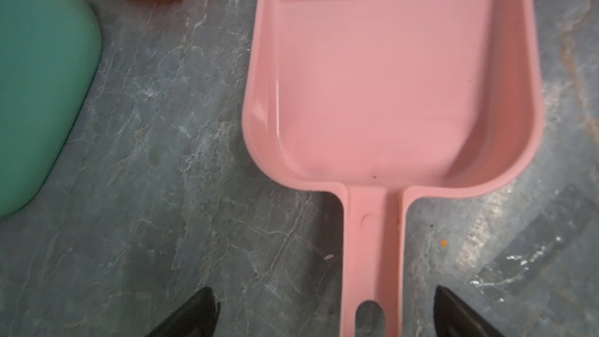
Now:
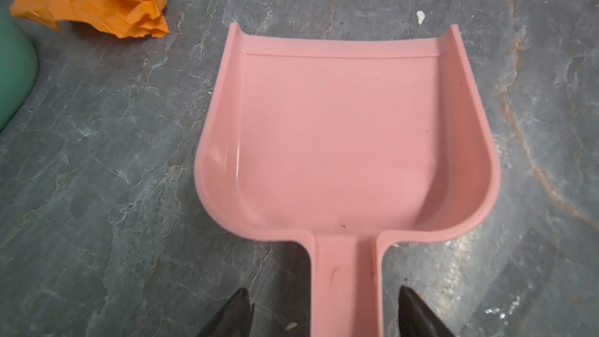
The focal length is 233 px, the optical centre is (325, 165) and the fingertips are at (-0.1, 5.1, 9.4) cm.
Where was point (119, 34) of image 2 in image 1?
out of view
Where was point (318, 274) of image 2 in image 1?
[349, 221]
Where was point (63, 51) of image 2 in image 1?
[117, 15]
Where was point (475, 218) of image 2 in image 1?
[508, 176]
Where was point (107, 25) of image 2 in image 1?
out of view
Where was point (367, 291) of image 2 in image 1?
[391, 236]
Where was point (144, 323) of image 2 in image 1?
[215, 246]
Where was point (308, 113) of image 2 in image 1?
[343, 66]
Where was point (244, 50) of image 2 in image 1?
out of view
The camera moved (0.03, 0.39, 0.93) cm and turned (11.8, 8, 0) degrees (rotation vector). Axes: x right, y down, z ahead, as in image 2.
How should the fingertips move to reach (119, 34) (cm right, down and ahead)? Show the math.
Match in image 1: out of view, so can't triangulate
Depth ≈ 15.5 cm
Right of the camera ≈ -13.8 cm
Down from the camera ≈ -8.2 cm
Offset = (right, down, depth) − fingertips = (-13.8, -8.2, 15.5) − (-0.1, 5.1, 9.4) = (-13.7, -13.3, 6.1) cm
Between the fingers? no
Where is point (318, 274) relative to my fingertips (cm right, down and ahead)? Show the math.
Match in image 1: (349, 221)
Lens distortion: small
Without the rotation = (349, 221) rotated by (-11.8, -8, 0) degrees = (317, 275)
Shift in x = 317 − 318 = -1 px, too small to triangulate
Depth ≈ 8.6 cm
Right of the camera ≈ -0.3 cm
Down from the camera ≈ 3.8 cm
Offset = (right, down, depth) − fingertips = (-0.3, 3.8, 8.6) − (-0.1, 5.1, 9.4) = (-0.2, -1.3, -0.8) cm
Between the fingers? maybe
